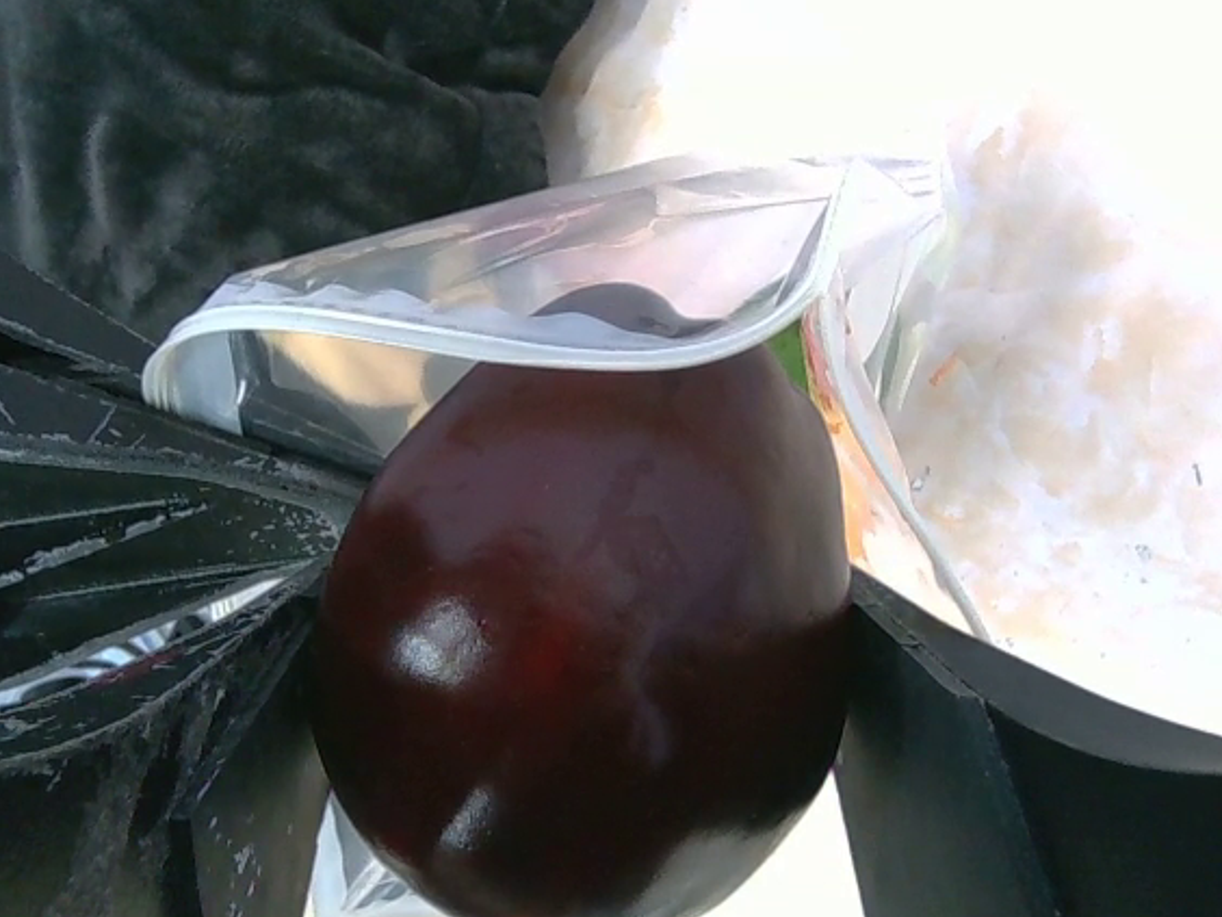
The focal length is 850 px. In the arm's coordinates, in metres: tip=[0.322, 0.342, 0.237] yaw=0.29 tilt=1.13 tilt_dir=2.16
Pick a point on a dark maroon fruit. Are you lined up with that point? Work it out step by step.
Dark maroon fruit: pixel (583, 666)
Where the gripper would land if lowered straight down: (593, 568)
Gap right in the picture: about 0.030 m
Gap up in the picture: about -0.013 m
Picture right, in the arm's axes = (cos(yaw), sin(yaw)) = (cos(0.29), sin(0.29)) = (0.958, 0.286)
Picture up, in the arm's axes = (-sin(yaw), cos(yaw)) = (-0.286, 0.958)
Move = gap right * picture right + gap up * picture up = 0.030 * (0.958, 0.286) + (-0.013) * (-0.286, 0.958) = (0.032, -0.004) m
New position = tip + move = (0.322, 0.342) + (0.032, -0.004) = (0.354, 0.338) m
Distance to move = sqrt(0.032^2 + (-0.004)^2) = 0.032 m
Lined up (within 0.02 m)? 0.032 >= 0.02, so no
